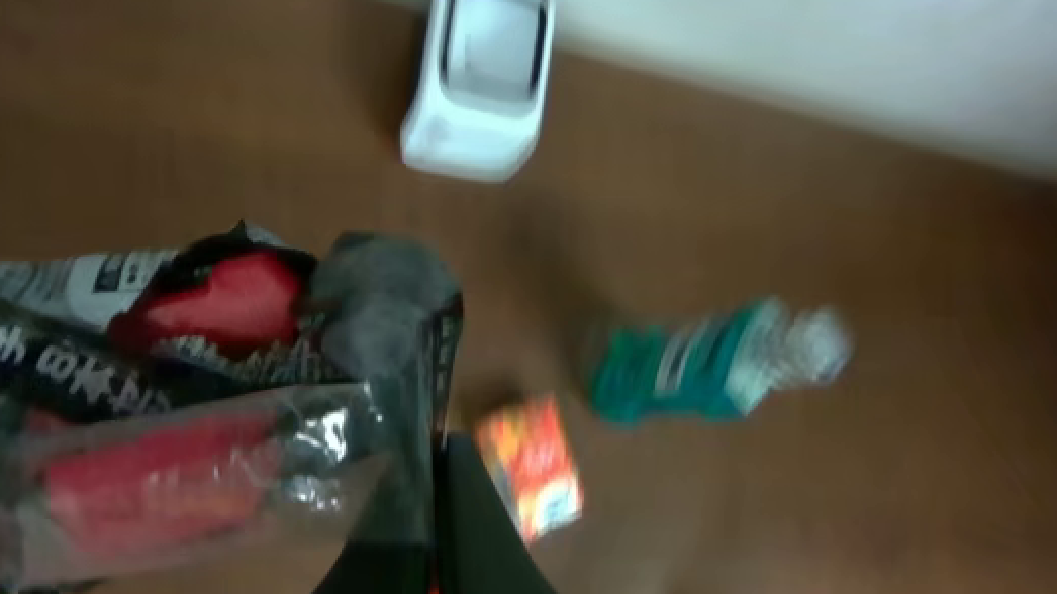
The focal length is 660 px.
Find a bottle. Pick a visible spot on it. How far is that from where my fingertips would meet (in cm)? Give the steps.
Where the fingertips would meet: pixel (434, 469), depth ~ 9.5 cm
Bottle: pixel (706, 368), depth ~ 38.5 cm
Forward = object depth - fingertip depth = 38.5 - 9.5 = 29.0 cm
Right of the fingertips ~ 15.7 cm
Down from the fingertips ~ 4.3 cm
Straight-line distance = sqrt(forward**2 + right**2 + down**2) = sqrt(29.0**2 + 15.7**2 + 4.3**2) = 33.3 cm
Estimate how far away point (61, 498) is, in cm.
6.9
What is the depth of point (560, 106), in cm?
55.8
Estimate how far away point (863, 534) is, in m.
0.534
